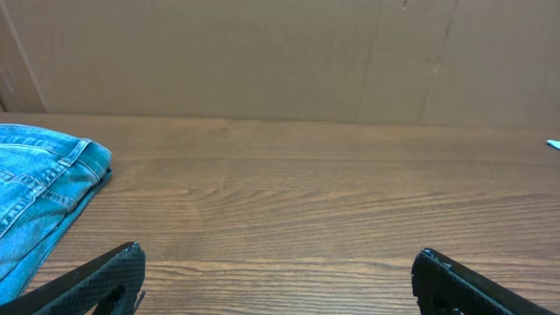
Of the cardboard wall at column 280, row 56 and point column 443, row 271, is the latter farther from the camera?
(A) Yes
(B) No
(B) No
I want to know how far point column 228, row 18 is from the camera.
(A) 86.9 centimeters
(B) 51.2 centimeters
(B) 51.2 centimeters
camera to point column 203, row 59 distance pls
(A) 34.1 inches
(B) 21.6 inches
(B) 21.6 inches
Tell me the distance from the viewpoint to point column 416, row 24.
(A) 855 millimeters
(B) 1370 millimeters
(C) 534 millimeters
(C) 534 millimeters
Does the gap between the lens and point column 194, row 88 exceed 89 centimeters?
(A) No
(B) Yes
(A) No
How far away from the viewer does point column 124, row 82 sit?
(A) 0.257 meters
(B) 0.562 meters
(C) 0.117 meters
(B) 0.562 meters
